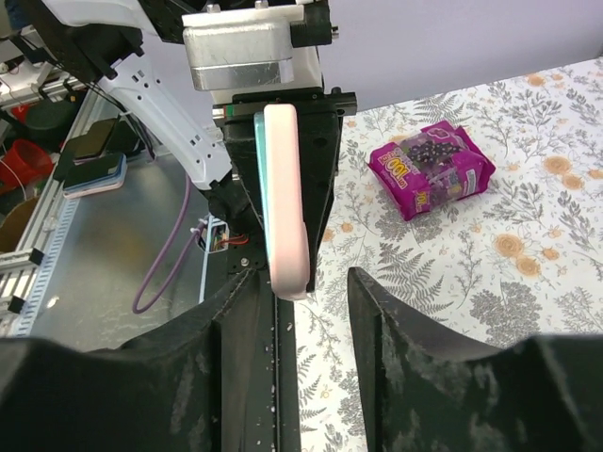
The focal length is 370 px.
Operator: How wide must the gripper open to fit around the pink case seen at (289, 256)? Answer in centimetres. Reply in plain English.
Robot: The breadth of the pink case seen at (289, 256) is about 1.1 cm.
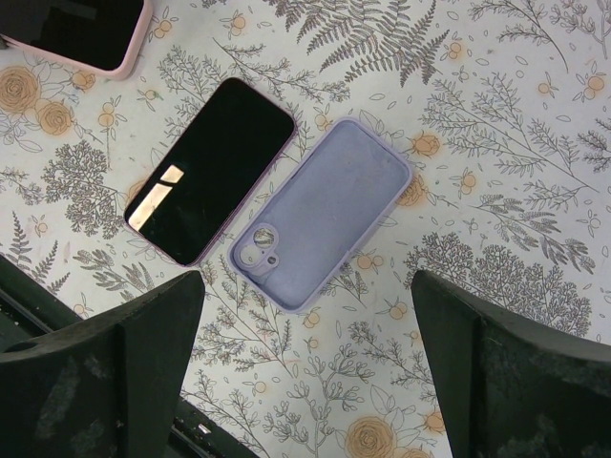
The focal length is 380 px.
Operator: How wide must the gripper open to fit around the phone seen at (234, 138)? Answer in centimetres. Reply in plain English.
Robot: The breadth of the phone seen at (234, 138) is about 7.1 cm.
